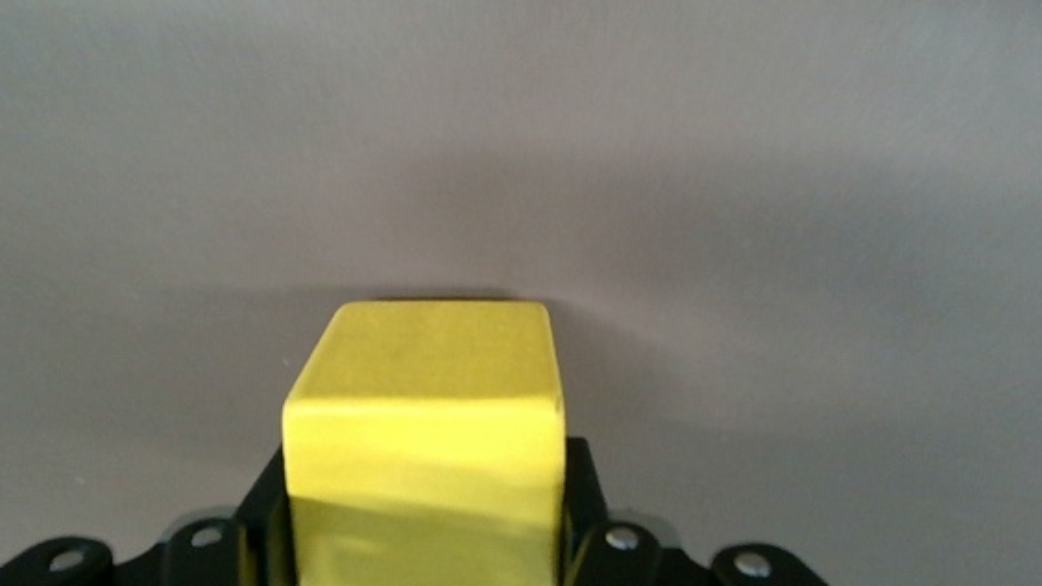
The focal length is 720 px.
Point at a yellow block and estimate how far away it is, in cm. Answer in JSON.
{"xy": [422, 418], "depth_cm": 12.7}
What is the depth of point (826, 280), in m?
0.174
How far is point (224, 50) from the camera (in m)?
0.169
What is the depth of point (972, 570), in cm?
18.9
